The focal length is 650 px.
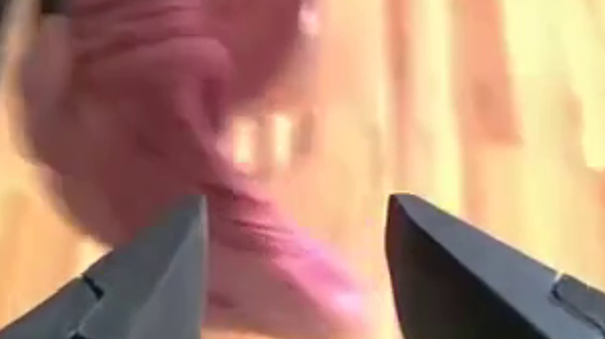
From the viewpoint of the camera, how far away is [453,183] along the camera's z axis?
0.464 m

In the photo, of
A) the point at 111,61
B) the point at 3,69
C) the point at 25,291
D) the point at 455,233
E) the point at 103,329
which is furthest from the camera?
the point at 3,69

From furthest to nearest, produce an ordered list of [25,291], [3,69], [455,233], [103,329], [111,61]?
[3,69], [25,291], [111,61], [455,233], [103,329]

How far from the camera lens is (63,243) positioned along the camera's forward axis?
0.458 m

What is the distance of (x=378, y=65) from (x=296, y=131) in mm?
83

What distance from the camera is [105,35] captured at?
0.136 metres

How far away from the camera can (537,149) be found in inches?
18.48

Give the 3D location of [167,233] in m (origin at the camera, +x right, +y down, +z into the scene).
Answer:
(-0.018, 0.008, 0.087)

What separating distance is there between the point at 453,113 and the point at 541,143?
63mm

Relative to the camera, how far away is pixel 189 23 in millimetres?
139

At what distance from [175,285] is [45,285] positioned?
0.411 meters

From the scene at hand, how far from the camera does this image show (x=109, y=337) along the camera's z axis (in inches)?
2.40

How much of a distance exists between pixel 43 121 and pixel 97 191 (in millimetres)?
21

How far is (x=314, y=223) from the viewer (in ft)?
1.501

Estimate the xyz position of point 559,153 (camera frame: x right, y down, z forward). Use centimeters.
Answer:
(17.7, -1.2, 46.8)

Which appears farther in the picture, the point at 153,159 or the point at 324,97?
the point at 324,97

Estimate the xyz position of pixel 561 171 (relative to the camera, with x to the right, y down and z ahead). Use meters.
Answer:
(0.176, 0.000, 0.464)

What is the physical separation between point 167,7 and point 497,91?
390 millimetres

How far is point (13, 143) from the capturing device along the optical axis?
0.487 metres

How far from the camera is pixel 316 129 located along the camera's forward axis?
481 mm

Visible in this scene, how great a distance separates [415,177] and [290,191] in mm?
87

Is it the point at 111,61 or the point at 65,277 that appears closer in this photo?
the point at 111,61
